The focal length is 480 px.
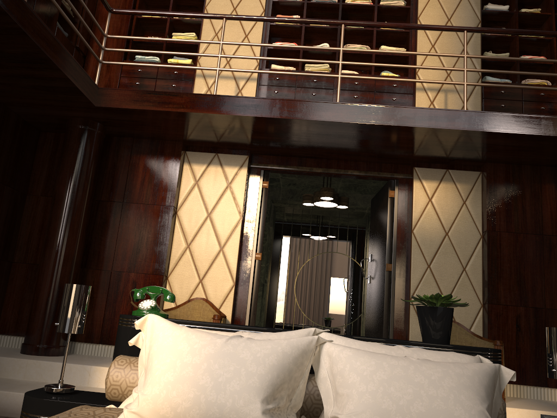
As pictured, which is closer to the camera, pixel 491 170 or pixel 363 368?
pixel 363 368

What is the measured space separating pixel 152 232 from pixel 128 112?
1.03 metres

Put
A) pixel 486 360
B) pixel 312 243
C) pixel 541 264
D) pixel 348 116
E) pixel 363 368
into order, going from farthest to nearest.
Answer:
pixel 312 243 → pixel 541 264 → pixel 348 116 → pixel 486 360 → pixel 363 368

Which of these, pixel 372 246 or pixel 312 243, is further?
pixel 312 243

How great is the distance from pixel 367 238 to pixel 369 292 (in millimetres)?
1268

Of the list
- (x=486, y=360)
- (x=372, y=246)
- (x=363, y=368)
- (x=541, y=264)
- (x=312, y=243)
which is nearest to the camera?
(x=363, y=368)

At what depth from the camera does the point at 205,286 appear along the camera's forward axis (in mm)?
4169

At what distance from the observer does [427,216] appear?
4.22 m

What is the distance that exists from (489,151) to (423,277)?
3.87 feet

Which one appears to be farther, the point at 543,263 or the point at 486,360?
the point at 543,263

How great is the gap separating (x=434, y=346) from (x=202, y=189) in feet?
9.56

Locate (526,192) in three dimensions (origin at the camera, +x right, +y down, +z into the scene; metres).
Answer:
(2.13, -0.14, 4.14)

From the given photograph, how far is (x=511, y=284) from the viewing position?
397 cm

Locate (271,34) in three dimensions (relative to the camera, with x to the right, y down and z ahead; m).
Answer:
(-0.08, -1.83, 5.06)

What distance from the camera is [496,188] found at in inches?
164

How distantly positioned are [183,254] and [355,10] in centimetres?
304

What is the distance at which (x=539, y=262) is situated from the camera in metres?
4.00

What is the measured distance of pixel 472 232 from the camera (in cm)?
417

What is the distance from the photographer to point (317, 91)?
4615 mm

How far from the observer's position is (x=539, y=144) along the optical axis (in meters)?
3.75

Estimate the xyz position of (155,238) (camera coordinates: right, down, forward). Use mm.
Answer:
(-1071, 253, 4194)

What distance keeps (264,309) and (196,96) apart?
295cm

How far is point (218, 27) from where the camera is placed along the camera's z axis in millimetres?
4750
